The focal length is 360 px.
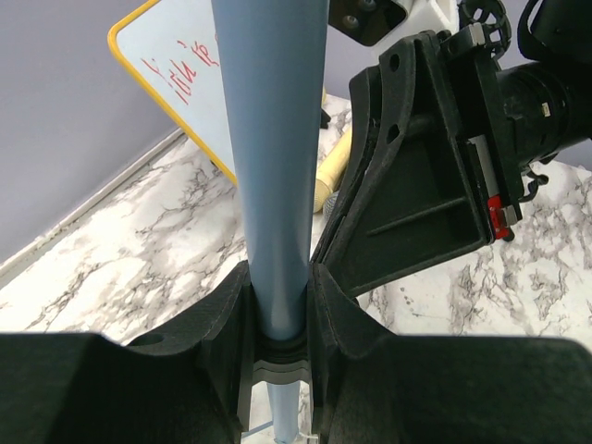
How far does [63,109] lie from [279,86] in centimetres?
51.5

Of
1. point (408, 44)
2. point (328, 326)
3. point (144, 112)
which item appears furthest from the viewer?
point (144, 112)

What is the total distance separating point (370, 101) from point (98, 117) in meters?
0.465

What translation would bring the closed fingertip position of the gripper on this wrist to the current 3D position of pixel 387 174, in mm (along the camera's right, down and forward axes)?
(46, -42, 14)

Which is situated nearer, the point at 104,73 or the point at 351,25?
the point at 351,25

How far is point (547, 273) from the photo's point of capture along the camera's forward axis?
1.529 ft

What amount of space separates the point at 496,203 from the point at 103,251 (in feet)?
1.534

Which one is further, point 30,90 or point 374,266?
point 30,90

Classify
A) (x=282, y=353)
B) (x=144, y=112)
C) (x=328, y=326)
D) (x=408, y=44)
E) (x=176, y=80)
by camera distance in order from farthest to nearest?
1. (x=144, y=112)
2. (x=176, y=80)
3. (x=408, y=44)
4. (x=282, y=353)
5. (x=328, y=326)

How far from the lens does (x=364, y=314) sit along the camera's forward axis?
0.091 metres

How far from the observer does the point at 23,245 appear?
47.9cm

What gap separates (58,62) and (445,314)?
0.551m

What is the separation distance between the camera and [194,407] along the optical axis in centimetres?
6.1

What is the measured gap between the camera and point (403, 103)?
0.512 feet

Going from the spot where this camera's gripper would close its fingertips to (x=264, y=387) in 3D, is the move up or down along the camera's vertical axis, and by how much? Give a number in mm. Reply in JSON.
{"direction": "down", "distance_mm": 145}

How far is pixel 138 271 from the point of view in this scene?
45.4 centimetres

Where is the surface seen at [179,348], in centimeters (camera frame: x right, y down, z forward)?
(-2.0, 2.1, 6.2)

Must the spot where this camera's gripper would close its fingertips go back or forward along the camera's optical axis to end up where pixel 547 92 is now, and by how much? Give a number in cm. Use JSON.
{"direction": "forward", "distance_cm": 3.1}

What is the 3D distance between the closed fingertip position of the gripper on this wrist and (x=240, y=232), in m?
0.357

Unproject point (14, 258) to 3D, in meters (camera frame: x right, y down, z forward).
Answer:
(-0.371, 0.042, 0.467)

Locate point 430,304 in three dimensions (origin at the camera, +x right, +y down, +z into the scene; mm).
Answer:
(158, 94, 433)

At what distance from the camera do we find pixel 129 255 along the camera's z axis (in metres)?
0.469

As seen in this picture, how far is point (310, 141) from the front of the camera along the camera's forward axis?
70mm

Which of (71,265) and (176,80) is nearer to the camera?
(176,80)

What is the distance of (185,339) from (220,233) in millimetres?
432

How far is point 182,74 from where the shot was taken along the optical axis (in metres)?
0.404

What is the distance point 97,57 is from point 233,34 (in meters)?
0.526
